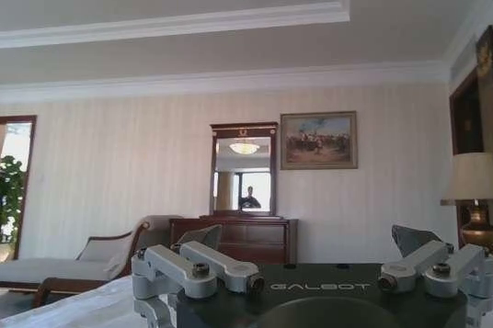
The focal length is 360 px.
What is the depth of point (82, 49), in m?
3.43
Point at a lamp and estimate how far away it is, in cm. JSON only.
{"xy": [475, 183], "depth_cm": 214.7}
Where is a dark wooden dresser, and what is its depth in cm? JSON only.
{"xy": [258, 239], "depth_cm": 322.1}
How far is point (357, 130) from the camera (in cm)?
371.3
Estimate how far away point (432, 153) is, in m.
3.54
